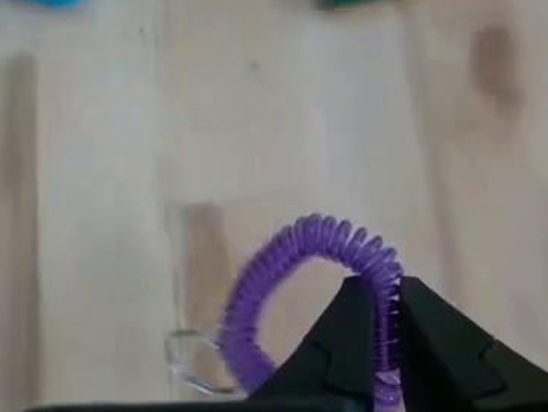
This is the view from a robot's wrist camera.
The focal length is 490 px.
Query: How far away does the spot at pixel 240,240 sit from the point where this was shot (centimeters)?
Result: 16.1 centimeters
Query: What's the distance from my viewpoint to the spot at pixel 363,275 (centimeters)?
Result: 10.2 centimeters
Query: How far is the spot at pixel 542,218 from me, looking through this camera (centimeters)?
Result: 15.2 centimeters
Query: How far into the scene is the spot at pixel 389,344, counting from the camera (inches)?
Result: 3.5 inches
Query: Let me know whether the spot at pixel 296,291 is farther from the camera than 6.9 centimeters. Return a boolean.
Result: True
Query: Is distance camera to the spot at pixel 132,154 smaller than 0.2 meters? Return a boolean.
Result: True
